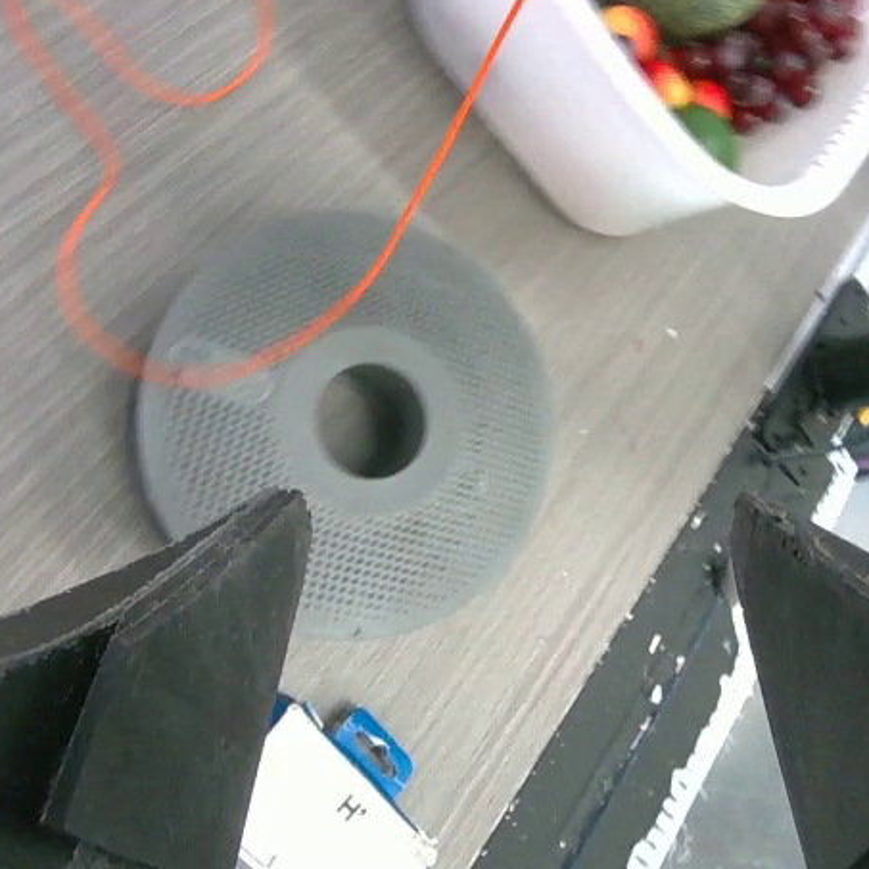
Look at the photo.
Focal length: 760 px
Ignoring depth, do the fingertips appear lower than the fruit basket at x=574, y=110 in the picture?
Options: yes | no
yes
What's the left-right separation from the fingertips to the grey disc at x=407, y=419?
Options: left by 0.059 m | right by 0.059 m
left by 0.059 m
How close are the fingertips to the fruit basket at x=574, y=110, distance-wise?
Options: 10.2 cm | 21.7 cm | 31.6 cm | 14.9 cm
31.6 cm
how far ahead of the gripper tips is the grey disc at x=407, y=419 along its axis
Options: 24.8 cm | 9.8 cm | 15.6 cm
15.6 cm
